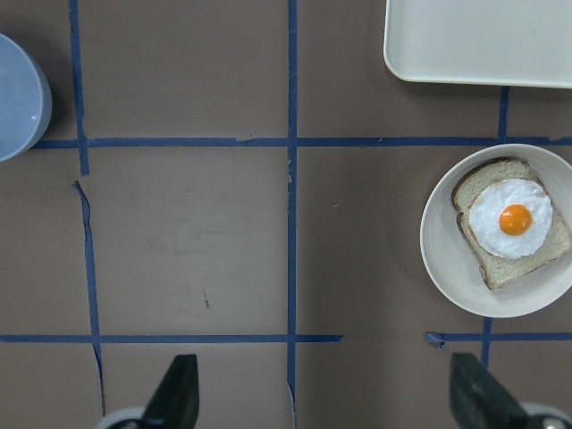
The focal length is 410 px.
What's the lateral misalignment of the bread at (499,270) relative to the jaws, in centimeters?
right by 23.3 cm
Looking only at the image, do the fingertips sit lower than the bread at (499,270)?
yes
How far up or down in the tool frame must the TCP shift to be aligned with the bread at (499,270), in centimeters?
down by 4.0 cm
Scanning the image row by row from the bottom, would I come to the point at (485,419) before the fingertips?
yes
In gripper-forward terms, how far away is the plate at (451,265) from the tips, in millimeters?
330 mm
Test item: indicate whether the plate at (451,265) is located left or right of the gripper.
right
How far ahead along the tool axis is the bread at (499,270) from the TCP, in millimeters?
318 mm
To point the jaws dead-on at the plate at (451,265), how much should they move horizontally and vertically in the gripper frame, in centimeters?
right by 18.2 cm, down by 3.7 cm
